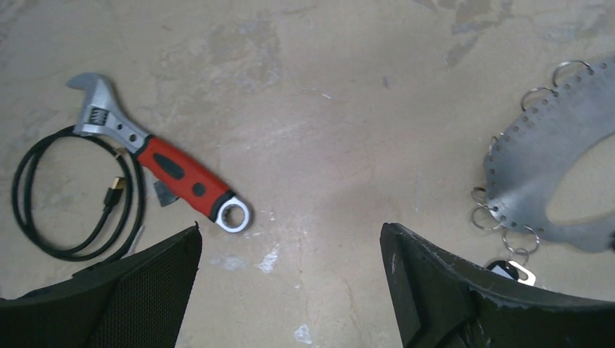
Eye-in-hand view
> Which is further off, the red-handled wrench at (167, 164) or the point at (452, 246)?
red-handled wrench at (167, 164)
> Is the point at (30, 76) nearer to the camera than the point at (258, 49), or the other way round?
point at (258, 49)
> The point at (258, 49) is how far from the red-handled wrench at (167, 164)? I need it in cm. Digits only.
14.2
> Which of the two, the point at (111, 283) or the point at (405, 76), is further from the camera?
point at (405, 76)
